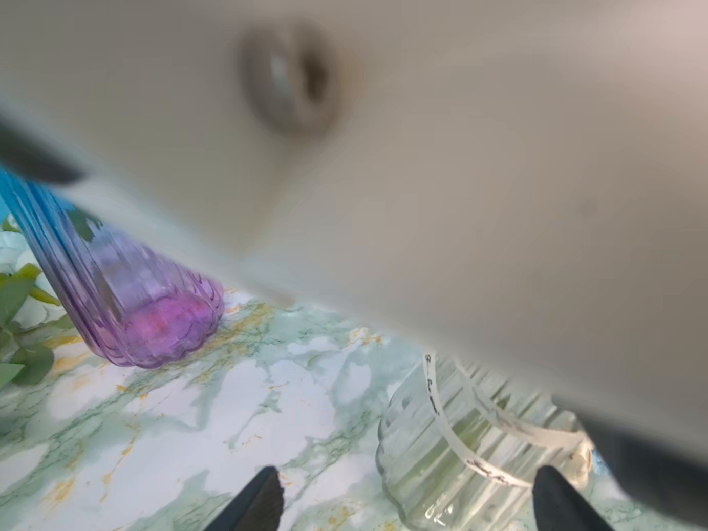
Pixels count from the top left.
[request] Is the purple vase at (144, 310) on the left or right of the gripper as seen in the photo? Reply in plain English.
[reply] Compared with the jaws, the purple vase at (144, 310) is off to the left.
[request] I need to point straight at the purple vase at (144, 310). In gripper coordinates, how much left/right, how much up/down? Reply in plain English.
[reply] The in-plane displacement from the gripper axis to the purple vase at (144, 310) amounts to 19.6 centimeters to the left and 4.3 centimeters down.
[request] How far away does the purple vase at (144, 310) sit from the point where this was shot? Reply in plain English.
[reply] The purple vase at (144, 310) sits 26.0 centimeters from the camera.
